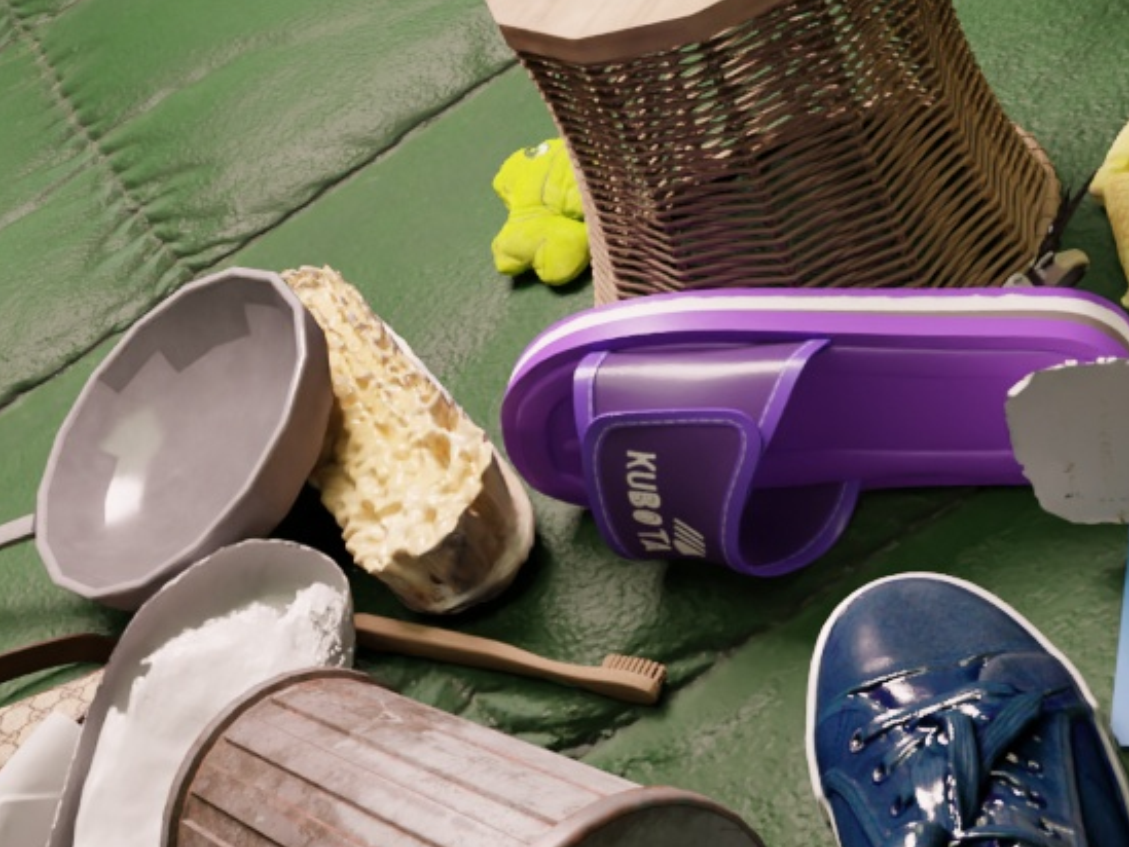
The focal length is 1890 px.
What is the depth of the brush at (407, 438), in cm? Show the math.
Opposite edges: (281, 273), (506, 590)
Physical size parallel to the image plane ≈ 18.7 cm
Apparent size = sqrt((506 - 281)^2 + (590 - 273)^2) = 389 px
Depth = focal length * physical size / apparent size = 1890 * 18.7 / 389 = 90.9 cm
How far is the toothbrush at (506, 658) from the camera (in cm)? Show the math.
Opposite edges: (353, 624), (664, 685)
Physical size parallel to the image plane ≈ 13.5 cm
Apparent size = sqrt((664 - 353)^2 + (685 - 624)^2) = 317 px
Depth = focal length * physical size / apparent size = 1890 * 13.5 / 317 = 80.5 cm
